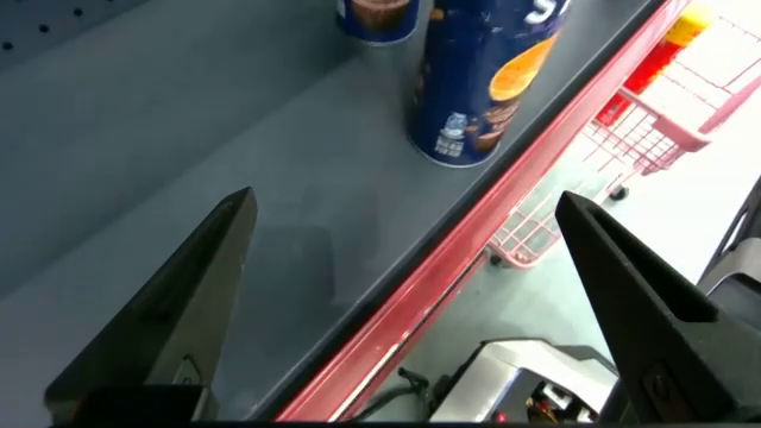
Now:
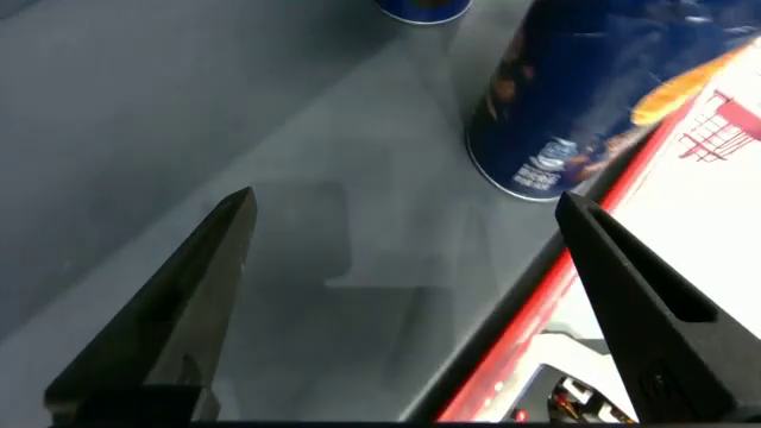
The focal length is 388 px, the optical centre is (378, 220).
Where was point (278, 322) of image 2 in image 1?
[261, 244]
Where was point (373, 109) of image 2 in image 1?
[338, 104]
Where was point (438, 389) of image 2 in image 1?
[373, 290]
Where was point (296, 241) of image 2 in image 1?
[276, 192]
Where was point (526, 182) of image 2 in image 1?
[444, 151]
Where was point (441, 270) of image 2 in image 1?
[381, 212]
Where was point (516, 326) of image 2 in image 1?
[435, 252]
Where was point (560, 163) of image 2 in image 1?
[460, 132]
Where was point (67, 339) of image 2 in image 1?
[111, 253]
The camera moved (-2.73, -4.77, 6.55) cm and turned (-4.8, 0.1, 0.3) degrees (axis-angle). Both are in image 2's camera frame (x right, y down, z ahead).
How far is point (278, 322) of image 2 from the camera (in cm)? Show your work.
Same point in image 1: (261, 244)
Lens distortion: small
Corrected for the turn = (261, 244) rotated by (4.8, -0.1, -0.3) degrees = (261, 212)
Disparity in y = 212 − 322 = -110 px
Pixels from centre = 212 − 220 = -8 px
Depth = (focal length × move down − pixels from centre × move ahead) / disparity = (388 × (-4.77) − (-8) × 6.55) / (-110) = (-1850.76 − (-52.4)) / (-110) = -1798.36 / (-110) = 16.3 cm
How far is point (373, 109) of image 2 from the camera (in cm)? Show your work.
Same point in image 1: (338, 104)
Lens distortion: small
Corrected for the turn = (338, 104) rotated by (4.8, -0.1, -0.3) degrees = (335, 68)
Disparity in y = 68 − 109 = -41 px
Pixels from centre = 68 − 220 = -152 px
Depth = (focal length × move down − pixels from centre × move ahead) / disparity = (388 × (-4.77) − (-152) × 6.55) / (-41) = (-1850.76 − (-995.6)) / (-41) = -855.16 / (-41) = 20.9 cm
